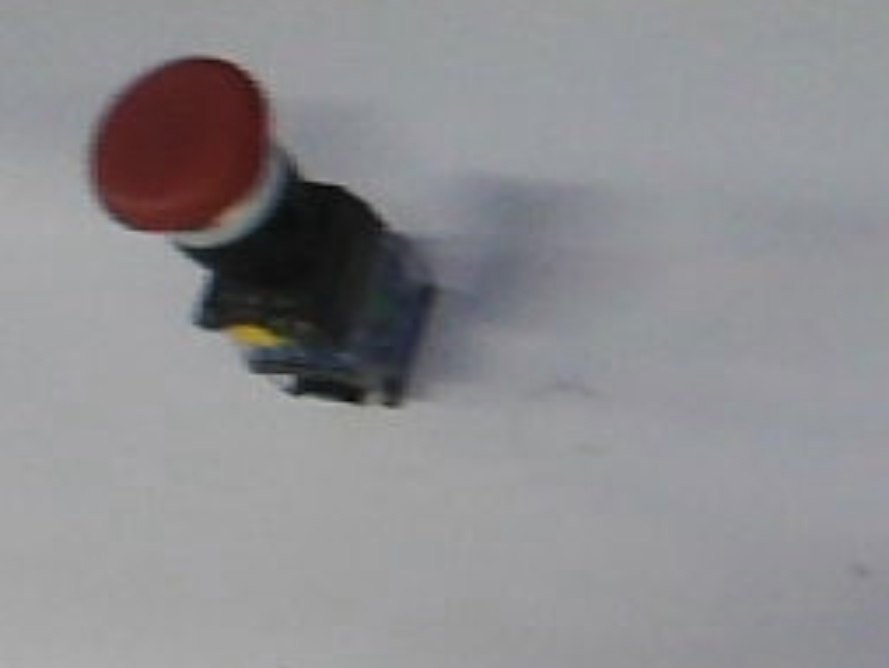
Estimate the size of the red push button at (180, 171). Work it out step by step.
True span ≈ 3.5 cm
Opposite edges: (180, 61), (180, 232)
Span in pixels = 232 − 61 = 171 px
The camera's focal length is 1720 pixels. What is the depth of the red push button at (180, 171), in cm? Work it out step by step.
Distance from the camera = focal length × true span ÷ span in pixels = 1720 × 3.5 ÷ 171 = 35.2 cm
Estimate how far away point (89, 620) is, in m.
0.386
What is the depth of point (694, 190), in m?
0.383
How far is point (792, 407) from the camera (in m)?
0.354
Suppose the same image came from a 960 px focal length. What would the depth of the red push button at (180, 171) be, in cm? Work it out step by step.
Distance from the camera = focal length × true span ÷ span in pixels = 960 × 3.5 ÷ 171 = 19.6 cm
